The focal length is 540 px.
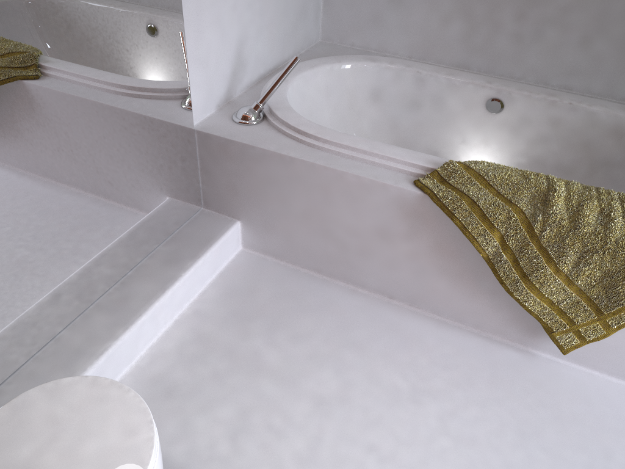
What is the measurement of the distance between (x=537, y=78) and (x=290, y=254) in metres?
1.28

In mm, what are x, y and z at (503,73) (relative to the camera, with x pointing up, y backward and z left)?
(685, -2307, -816)

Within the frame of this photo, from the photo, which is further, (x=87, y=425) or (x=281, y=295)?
(x=281, y=295)

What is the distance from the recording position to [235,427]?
1.45 metres

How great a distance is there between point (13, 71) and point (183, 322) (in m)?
0.89

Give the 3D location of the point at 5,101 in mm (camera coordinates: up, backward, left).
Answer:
(282, -1145, 650)

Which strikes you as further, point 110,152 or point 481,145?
point 481,145

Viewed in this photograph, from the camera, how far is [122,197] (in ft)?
5.19

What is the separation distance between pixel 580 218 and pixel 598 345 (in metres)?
0.43

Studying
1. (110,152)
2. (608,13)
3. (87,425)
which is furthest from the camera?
(608,13)

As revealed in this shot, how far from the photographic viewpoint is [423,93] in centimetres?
230

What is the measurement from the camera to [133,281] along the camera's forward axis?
5.56ft

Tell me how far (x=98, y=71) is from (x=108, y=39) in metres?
0.08

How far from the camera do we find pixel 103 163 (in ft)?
4.82

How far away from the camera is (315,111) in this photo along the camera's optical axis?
2.28 metres

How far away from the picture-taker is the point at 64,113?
4.26ft

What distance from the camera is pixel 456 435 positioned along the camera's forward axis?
4.80 ft

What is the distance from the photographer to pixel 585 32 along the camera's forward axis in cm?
209

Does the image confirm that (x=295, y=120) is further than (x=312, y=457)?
Yes

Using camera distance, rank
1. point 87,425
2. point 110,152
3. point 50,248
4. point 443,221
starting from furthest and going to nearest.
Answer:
point 443,221
point 110,152
point 50,248
point 87,425

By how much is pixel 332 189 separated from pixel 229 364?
0.62 meters

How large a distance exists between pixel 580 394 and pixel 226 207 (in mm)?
1292

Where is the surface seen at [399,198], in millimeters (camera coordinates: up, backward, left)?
(107, -1620, -260)
